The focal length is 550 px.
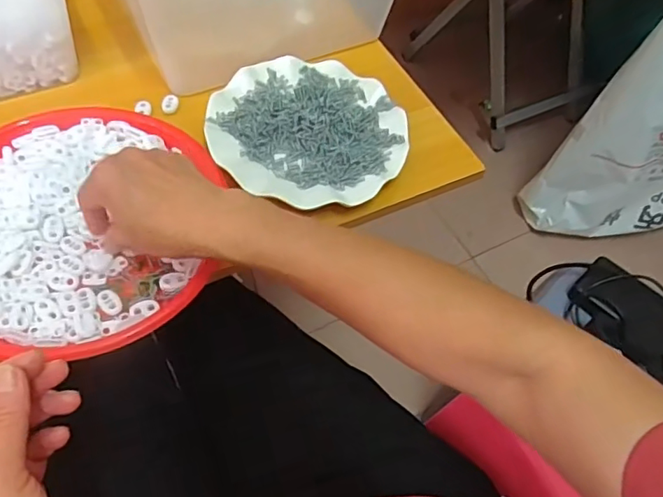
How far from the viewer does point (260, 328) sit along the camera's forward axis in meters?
0.508

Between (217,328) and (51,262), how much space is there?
152mm

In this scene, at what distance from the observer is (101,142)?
18.89 inches

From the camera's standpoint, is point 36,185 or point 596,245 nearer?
point 36,185

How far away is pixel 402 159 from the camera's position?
500 mm

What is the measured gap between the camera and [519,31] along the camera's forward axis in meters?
1.322

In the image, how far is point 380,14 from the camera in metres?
0.592

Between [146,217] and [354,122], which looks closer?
[146,217]

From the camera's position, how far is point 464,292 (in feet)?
1.046

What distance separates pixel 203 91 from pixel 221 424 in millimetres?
324

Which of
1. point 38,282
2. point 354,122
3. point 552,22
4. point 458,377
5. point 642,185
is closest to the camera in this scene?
point 458,377

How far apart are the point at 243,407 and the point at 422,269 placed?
241mm

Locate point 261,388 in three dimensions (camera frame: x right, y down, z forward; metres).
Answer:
(-0.064, 0.127, 0.488)

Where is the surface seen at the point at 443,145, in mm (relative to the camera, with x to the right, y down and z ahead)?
(109, -100, 551)

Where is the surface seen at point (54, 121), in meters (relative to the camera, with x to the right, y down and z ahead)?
(-0.246, -0.111, 0.489)

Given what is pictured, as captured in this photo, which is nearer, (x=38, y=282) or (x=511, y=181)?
(x=38, y=282)

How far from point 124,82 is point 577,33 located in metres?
0.941

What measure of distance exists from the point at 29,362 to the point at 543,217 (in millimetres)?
970

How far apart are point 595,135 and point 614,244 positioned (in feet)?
0.843

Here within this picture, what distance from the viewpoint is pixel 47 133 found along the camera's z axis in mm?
478

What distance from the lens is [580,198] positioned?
3.265 ft

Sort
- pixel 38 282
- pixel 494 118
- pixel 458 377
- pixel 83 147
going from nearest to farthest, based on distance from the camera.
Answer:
pixel 458 377 < pixel 38 282 < pixel 83 147 < pixel 494 118

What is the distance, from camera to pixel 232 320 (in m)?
0.507
